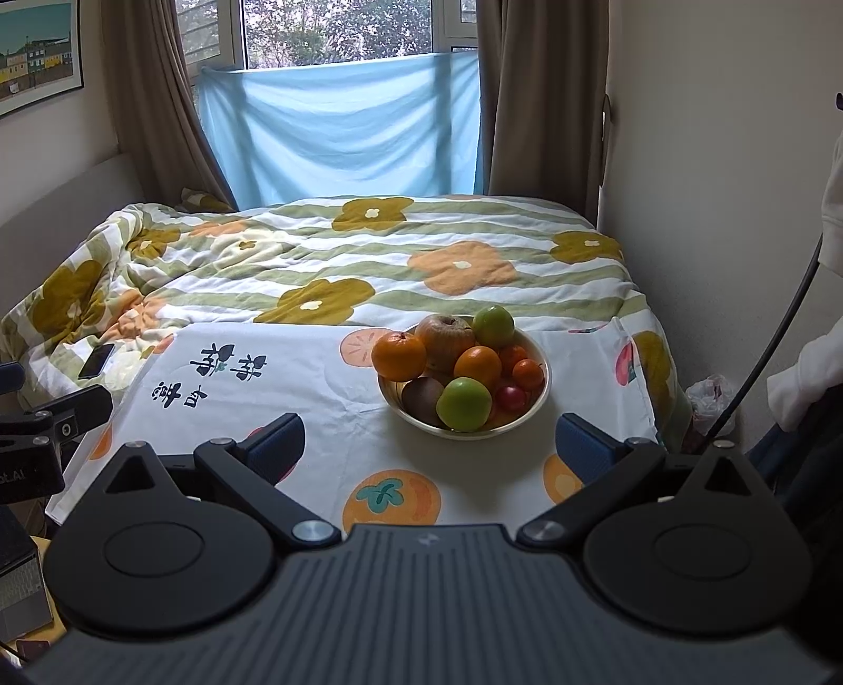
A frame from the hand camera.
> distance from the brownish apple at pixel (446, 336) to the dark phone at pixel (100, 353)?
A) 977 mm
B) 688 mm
A
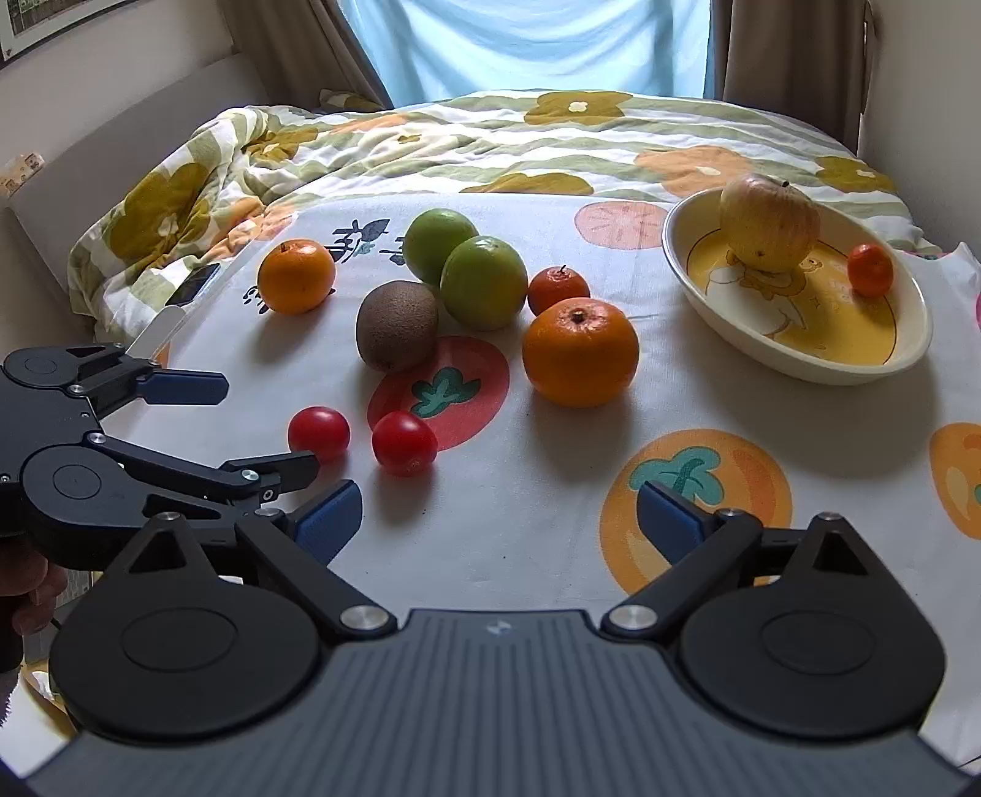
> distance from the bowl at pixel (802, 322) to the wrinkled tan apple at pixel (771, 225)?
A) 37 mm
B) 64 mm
B
